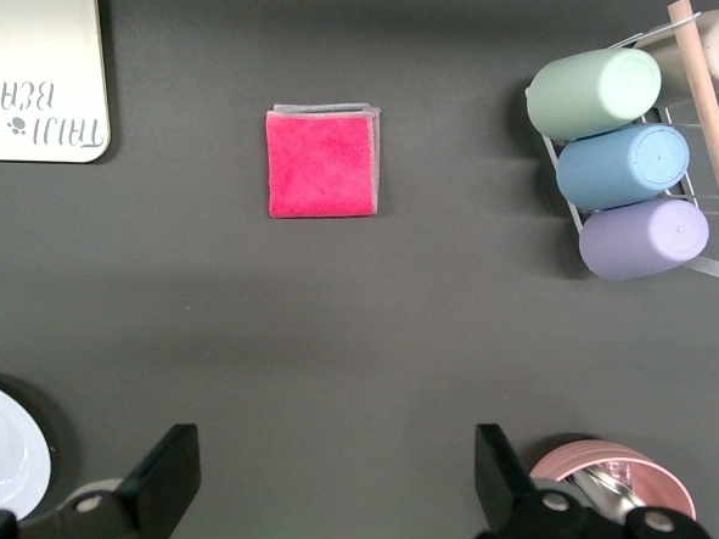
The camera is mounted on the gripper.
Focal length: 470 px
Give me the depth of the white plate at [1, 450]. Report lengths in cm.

Around 60.8 centimeters

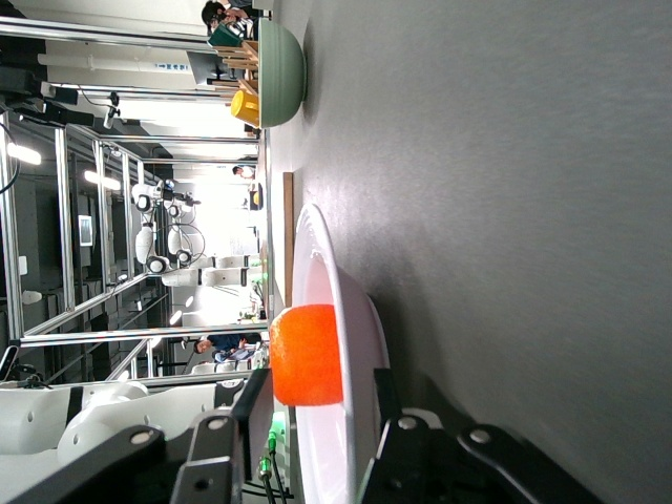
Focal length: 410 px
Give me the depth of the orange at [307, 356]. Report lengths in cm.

Around 19.3 centimeters

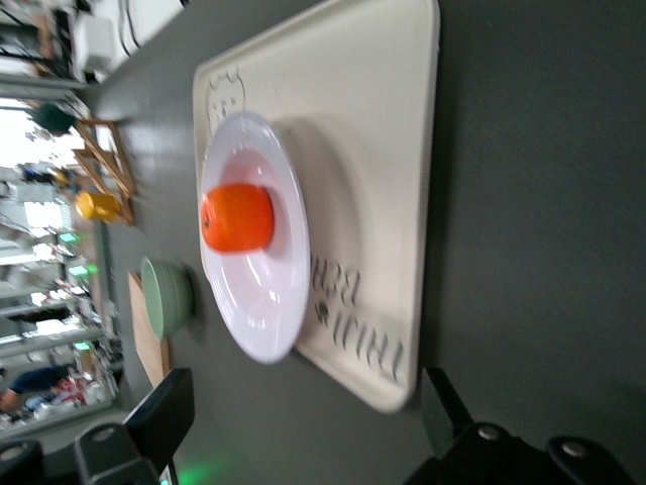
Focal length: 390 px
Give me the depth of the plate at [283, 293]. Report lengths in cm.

Around 36.6 centimeters

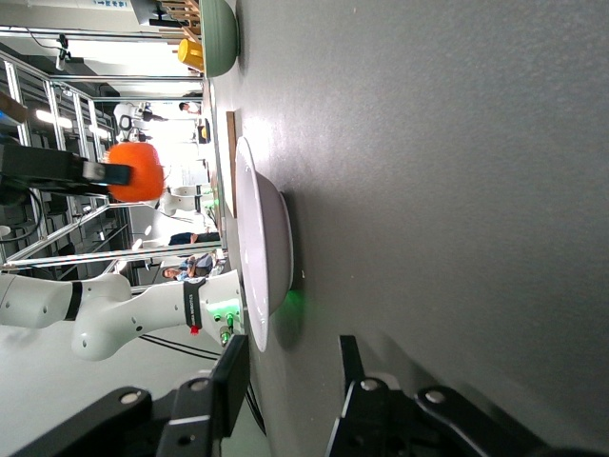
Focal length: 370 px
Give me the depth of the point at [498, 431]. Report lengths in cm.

Around 9.2 centimeters

